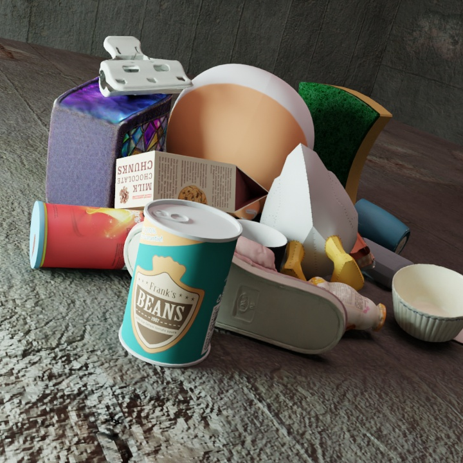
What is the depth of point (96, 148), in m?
0.873
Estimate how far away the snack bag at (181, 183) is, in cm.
84.8
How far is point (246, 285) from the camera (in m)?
0.661
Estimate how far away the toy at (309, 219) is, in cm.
87.6
